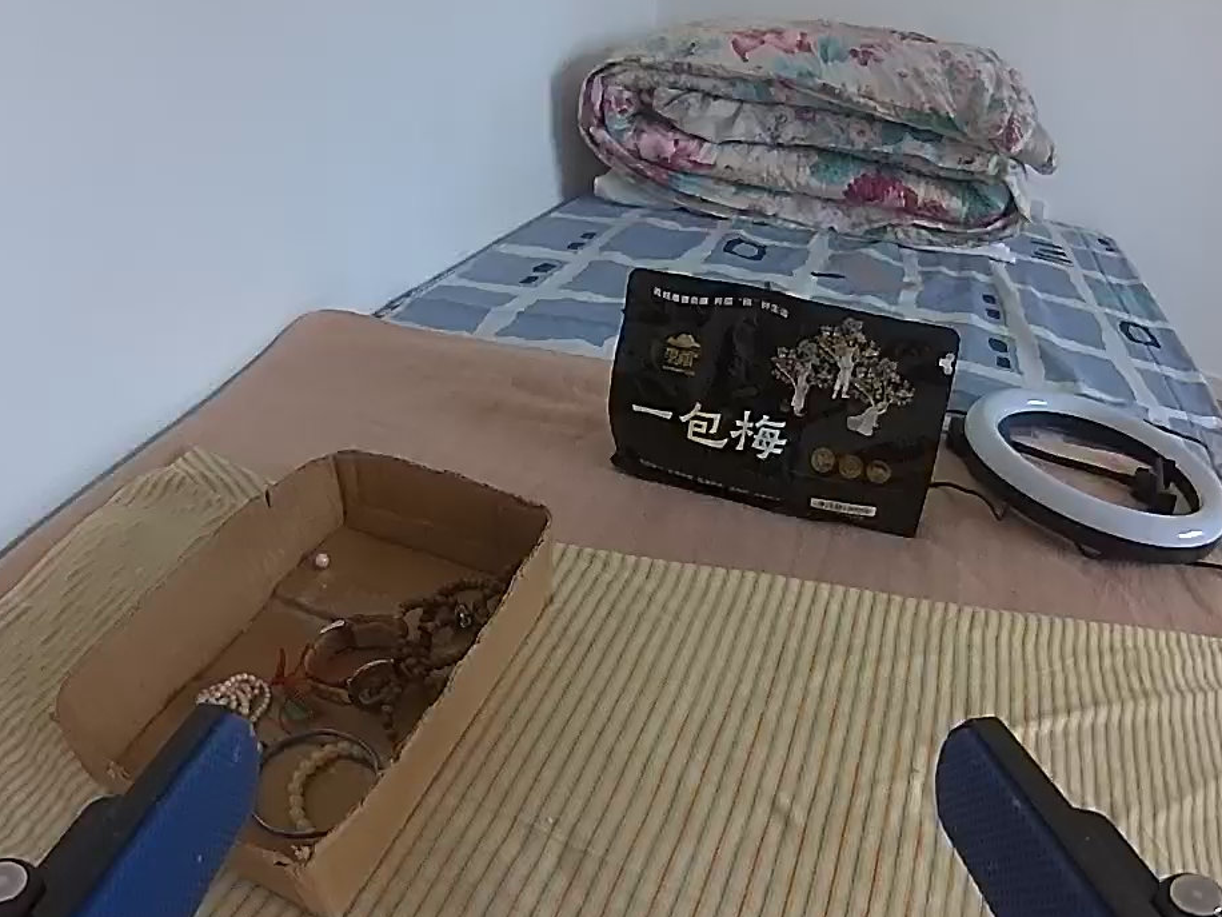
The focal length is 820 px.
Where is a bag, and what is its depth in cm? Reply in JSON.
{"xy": [785, 421], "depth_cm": 55.4}
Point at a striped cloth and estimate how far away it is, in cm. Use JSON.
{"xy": [718, 881], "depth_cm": 33.4}
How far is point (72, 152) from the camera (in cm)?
50.6
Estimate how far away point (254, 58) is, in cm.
65.3
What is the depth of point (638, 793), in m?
0.377
